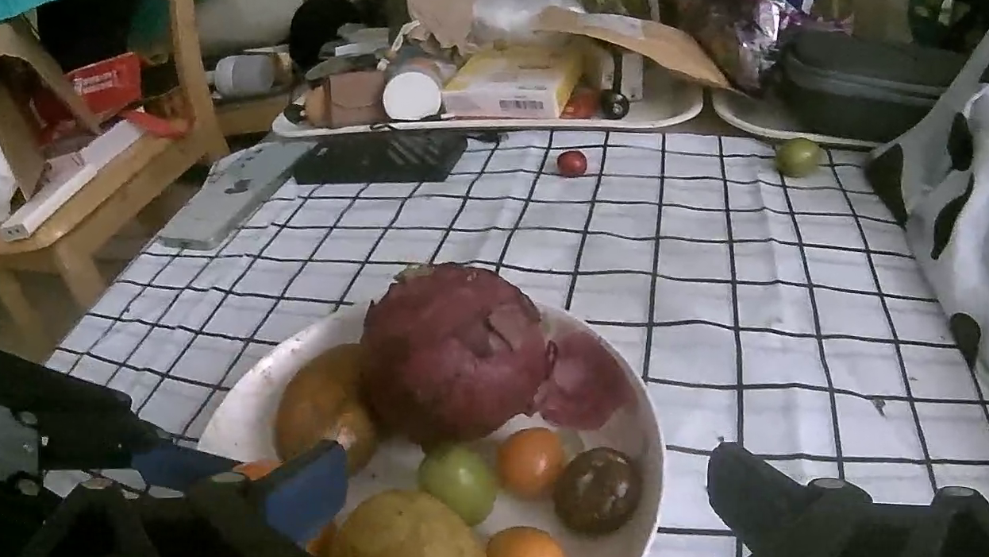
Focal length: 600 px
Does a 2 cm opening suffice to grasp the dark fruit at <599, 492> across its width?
nope
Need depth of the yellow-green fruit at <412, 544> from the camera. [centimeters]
17.1
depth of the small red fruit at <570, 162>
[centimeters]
43.3
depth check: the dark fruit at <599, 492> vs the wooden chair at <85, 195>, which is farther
wooden chair
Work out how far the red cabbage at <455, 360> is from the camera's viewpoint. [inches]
8.5
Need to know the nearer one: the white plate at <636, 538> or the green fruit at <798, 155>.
white plate
